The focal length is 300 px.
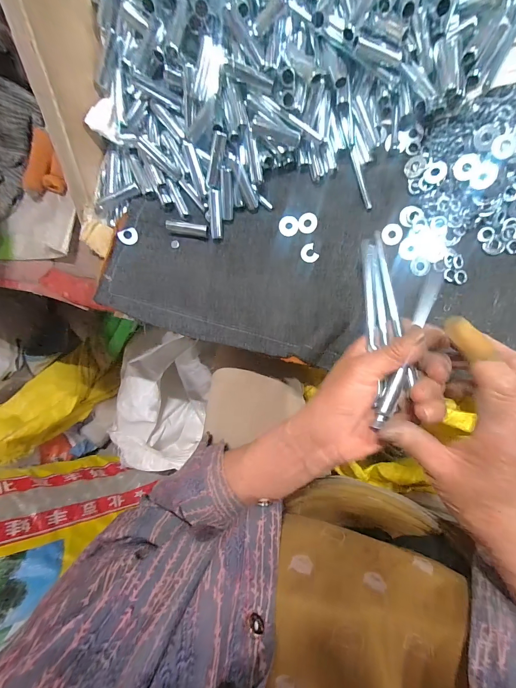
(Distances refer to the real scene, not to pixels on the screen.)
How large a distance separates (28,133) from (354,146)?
14.15 inches

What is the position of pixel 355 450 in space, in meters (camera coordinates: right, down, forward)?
(0.078, 0.086, 0.224)

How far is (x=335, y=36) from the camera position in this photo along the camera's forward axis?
27.5 cm

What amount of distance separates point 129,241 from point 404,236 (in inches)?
10.91

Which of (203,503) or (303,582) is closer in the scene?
(303,582)

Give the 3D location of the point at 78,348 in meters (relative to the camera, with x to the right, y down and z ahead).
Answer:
(-0.468, 0.020, 0.825)

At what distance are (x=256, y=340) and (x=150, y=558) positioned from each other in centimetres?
19.7

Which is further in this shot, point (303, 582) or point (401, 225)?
point (401, 225)

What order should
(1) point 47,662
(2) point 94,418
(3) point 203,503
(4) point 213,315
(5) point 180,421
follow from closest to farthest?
(1) point 47,662 → (3) point 203,503 → (4) point 213,315 → (5) point 180,421 → (2) point 94,418

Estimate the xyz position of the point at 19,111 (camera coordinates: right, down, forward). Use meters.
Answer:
(-0.259, -0.250, 0.371)

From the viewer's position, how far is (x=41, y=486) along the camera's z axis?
0.602 metres

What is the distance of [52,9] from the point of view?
0.275m

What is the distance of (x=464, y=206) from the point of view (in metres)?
0.273

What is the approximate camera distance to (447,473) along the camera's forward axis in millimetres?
195

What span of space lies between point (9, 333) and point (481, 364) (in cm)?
95.6

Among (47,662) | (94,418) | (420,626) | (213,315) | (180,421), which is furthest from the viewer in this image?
(94,418)

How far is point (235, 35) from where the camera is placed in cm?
27.7

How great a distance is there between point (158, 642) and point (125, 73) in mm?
441

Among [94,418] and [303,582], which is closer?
[303,582]

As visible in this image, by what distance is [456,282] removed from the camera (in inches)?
10.93

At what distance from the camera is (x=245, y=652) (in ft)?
0.511

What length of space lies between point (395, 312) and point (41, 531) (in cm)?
70.9

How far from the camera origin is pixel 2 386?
0.780m
